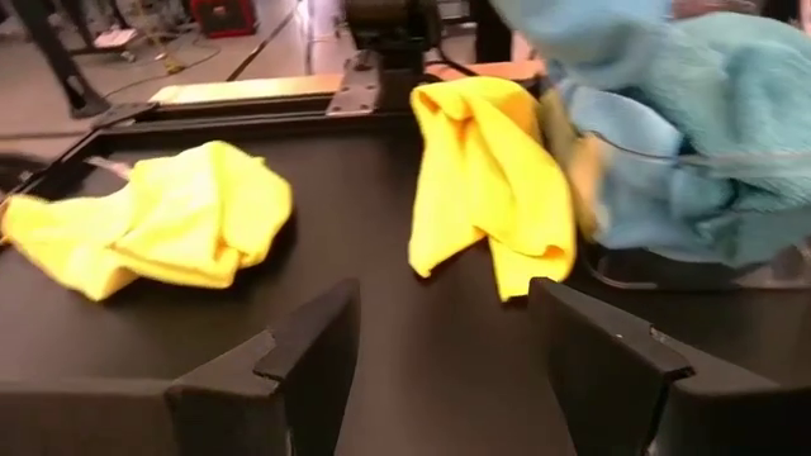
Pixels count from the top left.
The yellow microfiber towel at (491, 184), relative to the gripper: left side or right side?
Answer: right
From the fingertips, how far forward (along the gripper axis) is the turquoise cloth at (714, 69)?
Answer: 12.8 cm
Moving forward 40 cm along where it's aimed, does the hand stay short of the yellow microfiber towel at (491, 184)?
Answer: nope
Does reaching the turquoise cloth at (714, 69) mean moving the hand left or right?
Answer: right
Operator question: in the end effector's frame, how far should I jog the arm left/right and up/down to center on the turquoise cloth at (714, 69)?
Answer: right by 14.6 cm / up by 6.3 cm
